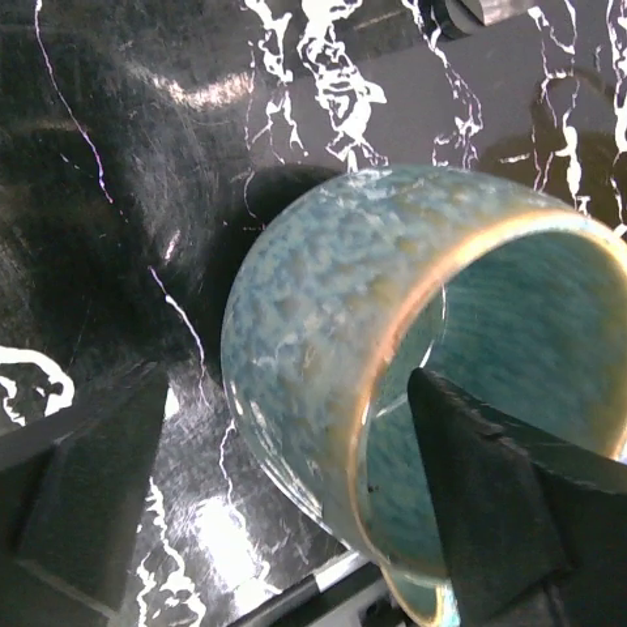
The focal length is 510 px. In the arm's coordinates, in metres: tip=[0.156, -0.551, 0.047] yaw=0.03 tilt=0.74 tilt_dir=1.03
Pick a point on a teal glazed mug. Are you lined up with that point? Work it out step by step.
Teal glazed mug: pixel (503, 306)
Spot straight below the gripper: (247, 351)
Gap right in the picture: about 0.073 m
Gap up in the picture: about 0.020 m
Picture right, in the arm's axes = (cos(yaw), sin(yaw)) = (cos(0.03), sin(0.03)) = (1.000, 0.030)
Picture up, in the arm's axes = (-sin(yaw), cos(yaw)) = (-0.030, 1.000)
Move = gap right * picture right + gap up * picture up = 0.073 * (1.000, 0.030) + 0.020 * (-0.030, 1.000) = (0.072, 0.022) m
New position = tip + move = (0.156, -0.551) + (0.072, 0.022) = (0.228, -0.529) m
Distance to move = sqrt(0.072^2 + 0.022^2) = 0.075 m
Lined up (within 0.02 m)? 0.075 >= 0.02, so no
